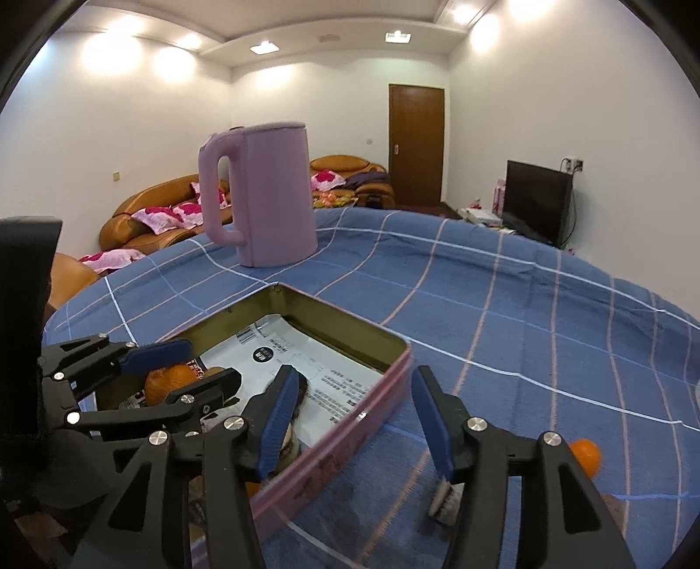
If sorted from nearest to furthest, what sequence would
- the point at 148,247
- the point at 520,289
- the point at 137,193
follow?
1. the point at 520,289
2. the point at 148,247
3. the point at 137,193

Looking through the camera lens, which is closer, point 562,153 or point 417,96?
point 562,153

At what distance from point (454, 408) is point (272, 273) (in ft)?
1.082

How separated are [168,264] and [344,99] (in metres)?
4.201

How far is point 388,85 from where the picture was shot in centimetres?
310.6

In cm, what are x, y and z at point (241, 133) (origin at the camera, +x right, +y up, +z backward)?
(-14.8, 22.3, -28.4)

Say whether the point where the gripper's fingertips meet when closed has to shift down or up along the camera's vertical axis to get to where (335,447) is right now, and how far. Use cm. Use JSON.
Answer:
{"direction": "down", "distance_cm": 3.6}

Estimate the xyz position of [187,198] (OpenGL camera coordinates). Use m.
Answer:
(-1.860, 1.153, -2.441)

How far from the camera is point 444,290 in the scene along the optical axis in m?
0.315

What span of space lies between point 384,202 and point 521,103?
2004 millimetres

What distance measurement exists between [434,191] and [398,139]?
3.361 feet

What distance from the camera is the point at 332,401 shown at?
7.32 inches

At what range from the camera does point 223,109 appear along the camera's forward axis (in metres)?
3.150

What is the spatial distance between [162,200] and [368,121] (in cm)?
307.7

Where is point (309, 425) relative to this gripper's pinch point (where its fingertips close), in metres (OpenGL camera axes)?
(-0.031, -0.048, -0.039)

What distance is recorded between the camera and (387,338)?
184 mm

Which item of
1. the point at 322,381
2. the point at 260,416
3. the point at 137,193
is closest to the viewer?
the point at 260,416

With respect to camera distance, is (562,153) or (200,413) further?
(562,153)

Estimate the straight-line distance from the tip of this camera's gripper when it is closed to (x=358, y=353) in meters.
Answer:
0.088

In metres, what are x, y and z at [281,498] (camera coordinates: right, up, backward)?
(-0.033, -0.090, -0.096)

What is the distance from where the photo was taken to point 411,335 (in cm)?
25.0

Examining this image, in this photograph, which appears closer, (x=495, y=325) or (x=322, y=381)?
(x=322, y=381)

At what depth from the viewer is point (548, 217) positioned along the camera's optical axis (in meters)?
1.217

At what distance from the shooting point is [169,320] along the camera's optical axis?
10.48 inches

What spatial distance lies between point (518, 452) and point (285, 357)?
7.85 inches

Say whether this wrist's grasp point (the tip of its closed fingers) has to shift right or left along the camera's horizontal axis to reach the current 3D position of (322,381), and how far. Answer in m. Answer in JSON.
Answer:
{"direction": "left", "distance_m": 0.025}

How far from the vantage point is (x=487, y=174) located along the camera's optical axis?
2.353 meters
